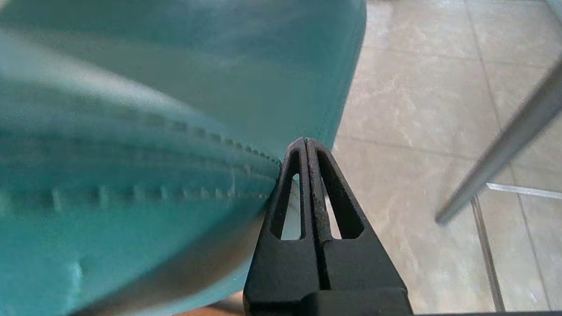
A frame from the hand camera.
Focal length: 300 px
Which of the two, the spot at 424,111 or the spot at 440,196, is further from the camera?
a. the spot at 424,111
b. the spot at 440,196
Answer: a
i need the depth for the spot at 493,17
a. 125.9 in
b. 15.3 in
c. 30.9 in
d. 62.3 in
Answer: d
Report the depth value at the spot at 540,256.
a. 30.4 in
b. 14.2 in
c. 44.5 in
d. 20.8 in
Answer: a
